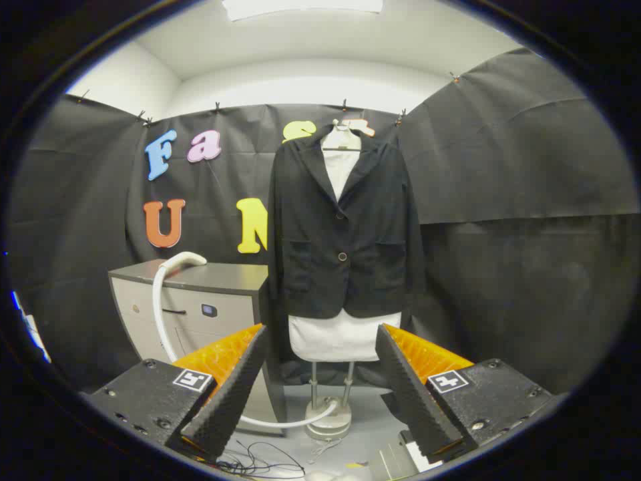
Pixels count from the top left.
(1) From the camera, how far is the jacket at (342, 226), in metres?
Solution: 0.56 m.
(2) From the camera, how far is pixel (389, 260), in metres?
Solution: 0.55 m.
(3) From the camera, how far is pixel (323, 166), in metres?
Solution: 0.56 m.
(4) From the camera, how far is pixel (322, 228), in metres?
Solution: 0.56 m.
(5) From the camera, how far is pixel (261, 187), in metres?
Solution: 1.04 m.
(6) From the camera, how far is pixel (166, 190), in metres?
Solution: 0.96 m.
